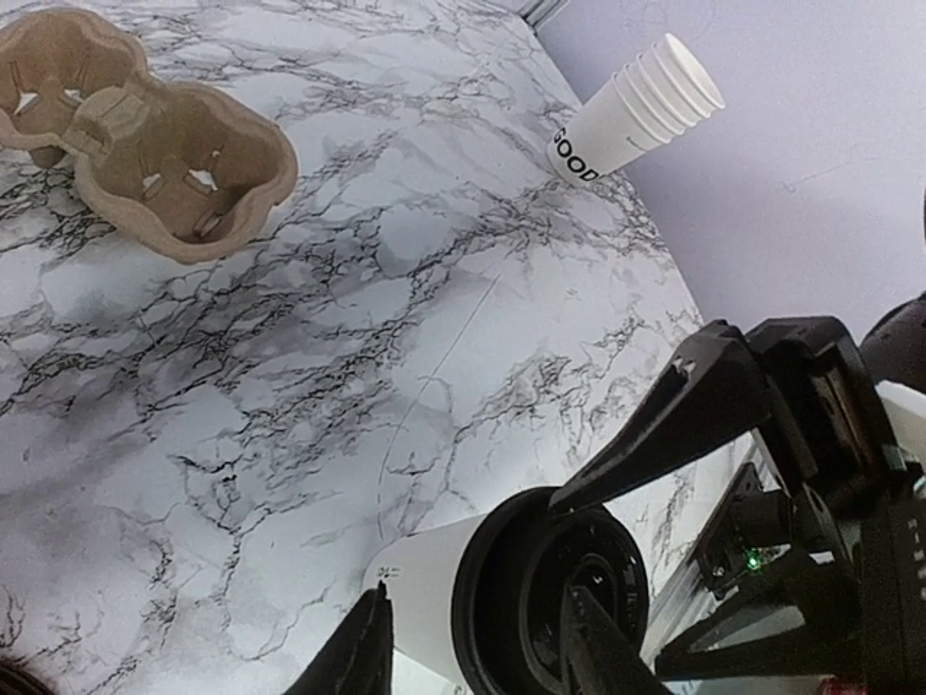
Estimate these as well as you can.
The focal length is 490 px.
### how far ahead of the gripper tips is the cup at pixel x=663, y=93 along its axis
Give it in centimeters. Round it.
37cm

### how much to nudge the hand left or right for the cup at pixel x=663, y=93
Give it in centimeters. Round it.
right: 17cm

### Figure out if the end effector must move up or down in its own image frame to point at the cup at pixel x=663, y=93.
up

